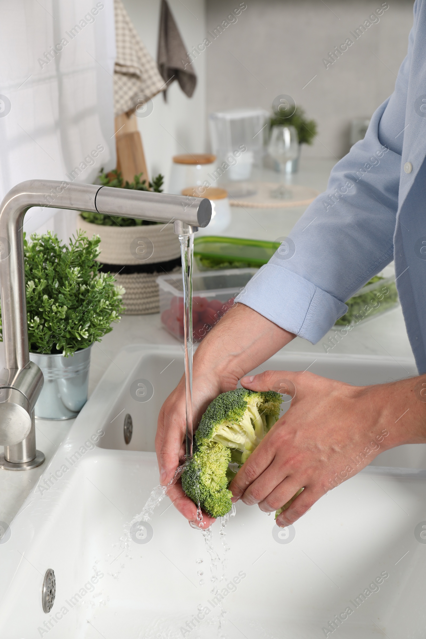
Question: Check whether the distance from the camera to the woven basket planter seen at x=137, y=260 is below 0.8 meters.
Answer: no

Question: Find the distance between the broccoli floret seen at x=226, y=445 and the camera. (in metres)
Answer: 0.940

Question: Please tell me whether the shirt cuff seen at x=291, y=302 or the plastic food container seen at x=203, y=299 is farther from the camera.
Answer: plastic food container

